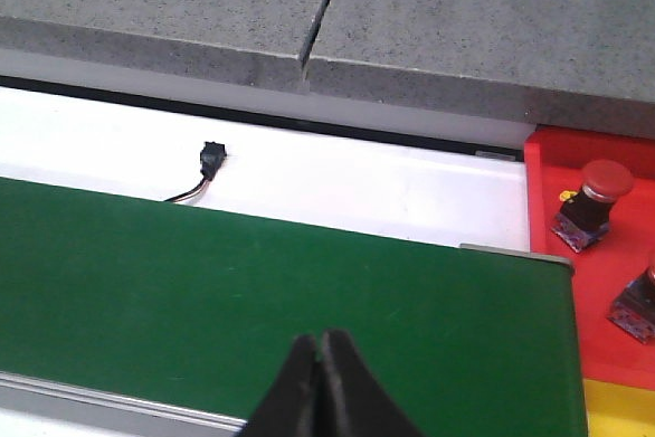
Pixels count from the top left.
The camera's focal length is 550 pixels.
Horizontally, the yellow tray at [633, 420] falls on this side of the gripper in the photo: right
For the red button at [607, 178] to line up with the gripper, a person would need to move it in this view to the left.
